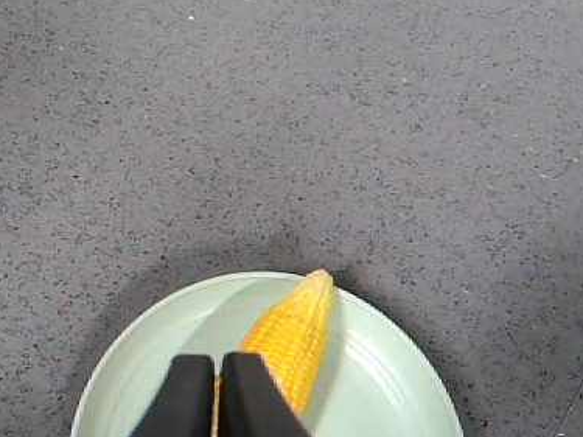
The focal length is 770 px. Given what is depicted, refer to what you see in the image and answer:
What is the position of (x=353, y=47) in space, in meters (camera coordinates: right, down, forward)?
(0.042, -0.117, 0.532)

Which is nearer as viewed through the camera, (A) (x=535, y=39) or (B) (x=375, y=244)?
(B) (x=375, y=244)

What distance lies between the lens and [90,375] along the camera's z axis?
1.355 feet

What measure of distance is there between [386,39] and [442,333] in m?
0.210

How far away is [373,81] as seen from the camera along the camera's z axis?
0.521 meters

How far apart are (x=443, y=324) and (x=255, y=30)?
9.25 inches

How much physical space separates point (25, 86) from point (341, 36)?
0.216m

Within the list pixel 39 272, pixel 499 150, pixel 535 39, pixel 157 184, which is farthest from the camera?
pixel 535 39

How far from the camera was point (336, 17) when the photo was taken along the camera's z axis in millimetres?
542

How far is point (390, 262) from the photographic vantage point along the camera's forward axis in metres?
0.463

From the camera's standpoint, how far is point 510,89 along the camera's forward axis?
0.529 meters

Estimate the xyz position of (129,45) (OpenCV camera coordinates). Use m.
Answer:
(-0.110, -0.118, 0.514)

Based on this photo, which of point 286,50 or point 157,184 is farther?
point 286,50

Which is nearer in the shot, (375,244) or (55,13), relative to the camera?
(375,244)

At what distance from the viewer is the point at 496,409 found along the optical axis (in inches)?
16.94

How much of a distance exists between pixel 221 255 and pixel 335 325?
0.262 ft

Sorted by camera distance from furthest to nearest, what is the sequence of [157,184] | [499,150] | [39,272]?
1. [499,150]
2. [157,184]
3. [39,272]

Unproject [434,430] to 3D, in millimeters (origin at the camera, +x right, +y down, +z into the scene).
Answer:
(72, 108, 402)

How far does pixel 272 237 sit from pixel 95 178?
0.116 metres

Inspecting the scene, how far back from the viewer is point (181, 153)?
1.578 ft

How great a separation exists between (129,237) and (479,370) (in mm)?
213

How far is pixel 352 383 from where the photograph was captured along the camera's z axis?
16.49 inches

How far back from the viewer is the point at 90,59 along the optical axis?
19.89 inches
